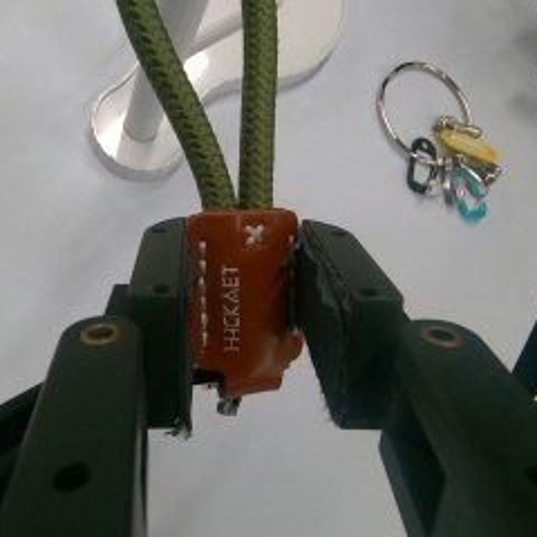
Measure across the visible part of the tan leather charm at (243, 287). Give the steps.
True size ≈ 3.7 cm
Edge pixels: (241, 210), (248, 393)
Apparent size = √((248 - 241)² + (393 - 210)²) = 183 px
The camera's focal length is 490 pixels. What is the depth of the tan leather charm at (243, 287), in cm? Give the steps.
Depth = focal length · true size / apparent size = 490 · 3.7 / 183 = 9.9 cm
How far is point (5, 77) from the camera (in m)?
0.28
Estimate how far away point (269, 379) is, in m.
0.10
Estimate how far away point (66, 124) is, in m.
0.29
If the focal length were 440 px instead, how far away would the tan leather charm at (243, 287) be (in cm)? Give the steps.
Depth = focal length · true size / apparent size = 440 · 3.7 / 183 = 8.9 cm
